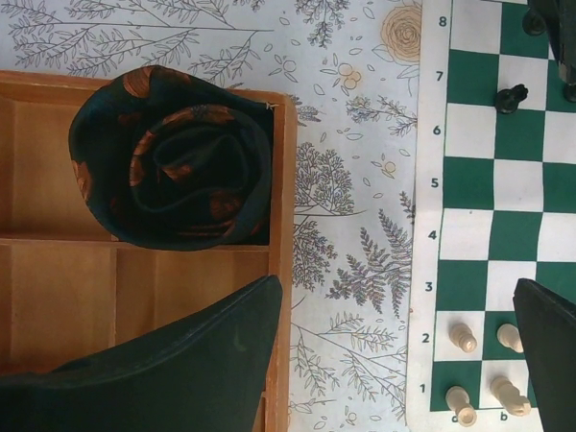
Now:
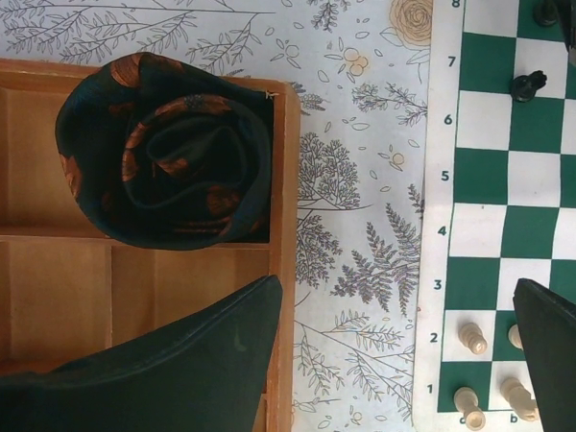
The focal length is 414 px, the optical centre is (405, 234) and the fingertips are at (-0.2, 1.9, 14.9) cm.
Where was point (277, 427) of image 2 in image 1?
[276, 425]
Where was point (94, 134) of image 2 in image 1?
[104, 142]
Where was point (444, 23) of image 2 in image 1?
[431, 41]
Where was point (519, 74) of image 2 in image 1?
[502, 87]
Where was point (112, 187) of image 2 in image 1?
[120, 192]
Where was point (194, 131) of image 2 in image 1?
[199, 139]
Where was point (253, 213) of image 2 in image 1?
[255, 216]
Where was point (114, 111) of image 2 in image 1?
[123, 121]
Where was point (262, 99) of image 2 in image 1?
[263, 109]
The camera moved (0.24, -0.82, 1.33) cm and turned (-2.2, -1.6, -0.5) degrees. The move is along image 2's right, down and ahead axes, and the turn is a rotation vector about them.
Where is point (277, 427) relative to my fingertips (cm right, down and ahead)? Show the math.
In image 1: (276, 425)
Lens distortion: small
Corrected for the turn = (276, 425) rotated by (2.2, 1.6, 0.5) degrees = (289, 404)
Shift in y = 404 - 427 = -23 px
Pixels from centre = 404 - 234 = 170 px
Depth = (focal length * move down - pixels from centre * move ahead) / shift = (414 * (-0.82) - 170 * 1.33) / (-23) = (-339.48 - 226.1) / (-23) = -565.58 / (-23) = 24.6 cm
Right of the camera = (x - centre x) * depth / focal length = (277 - 405) * 24.6 / 414 = -7.6 cm
Down from the camera = (y - centre y) * depth / focal length = (427 - 234) * 24.6 / 414 = 11.5 cm
Offset = (right, down, depth) - fingertips = (-7.6, 11.5, 24.6) - (-0.2, 1.9, 14.9) = (-7.4, 9.6, 9.7) cm
Between the fingers? no
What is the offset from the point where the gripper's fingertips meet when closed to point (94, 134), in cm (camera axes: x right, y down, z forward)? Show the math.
In image 1: (104, 142)
Lens distortion: small
Corrected for the turn = (104, 142) rotated by (2.2, 1.6, 0.5) degrees = (120, 125)
Shift in x = 120 - 94 = 26 px
Pixels from centre = 120 - 405 = -285 px
Depth = (focal length * move right - pixels from centre * move ahead) / shift = (414 * 0.24 - (-285) * 1.33) / 26 = (99.36 - (-379.05)) / 26 = 478.41 / 26 = 18.4 cm
Right of the camera ≈ -14.0 cm
Down from the camera ≈ -4.5 cm
Offset = (right, down, depth) - fingertips = (-14.0, -4.5, 18.4) - (-0.2, 1.9, 14.9) = (-13.8, -6.4, 3.5) cm
Between the fingers? no
